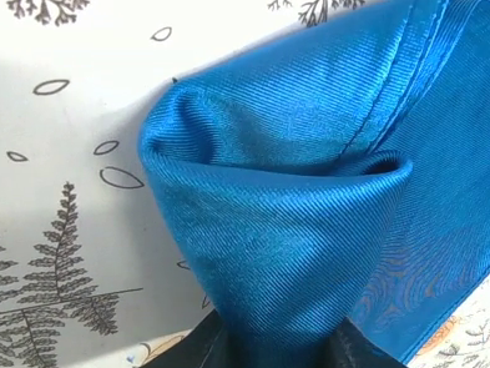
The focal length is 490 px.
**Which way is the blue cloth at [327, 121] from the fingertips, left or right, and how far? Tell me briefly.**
Best guess: 0.011 m to the right.

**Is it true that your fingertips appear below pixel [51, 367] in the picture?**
No.

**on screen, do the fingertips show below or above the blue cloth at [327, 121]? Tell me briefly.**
The fingertips appear below the blue cloth at [327, 121] in the photo.

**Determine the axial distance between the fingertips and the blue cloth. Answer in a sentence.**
The blue cloth is 0.008 m ahead.

